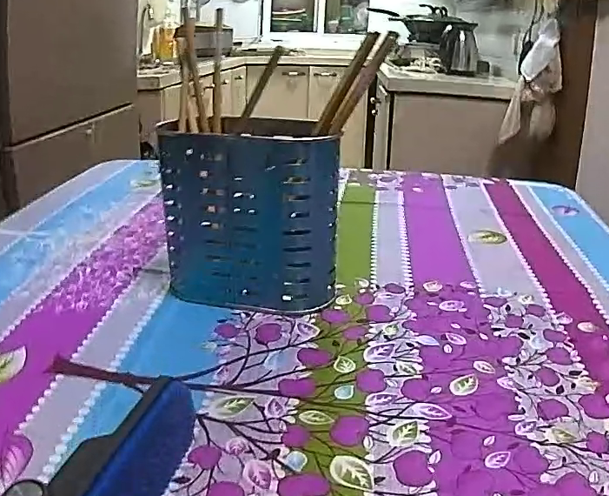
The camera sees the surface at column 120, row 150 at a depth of 1344 mm.
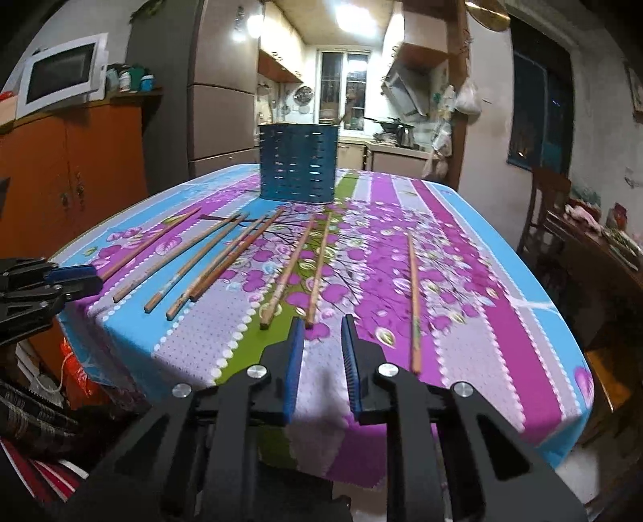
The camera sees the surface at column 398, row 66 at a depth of 1679 mm.
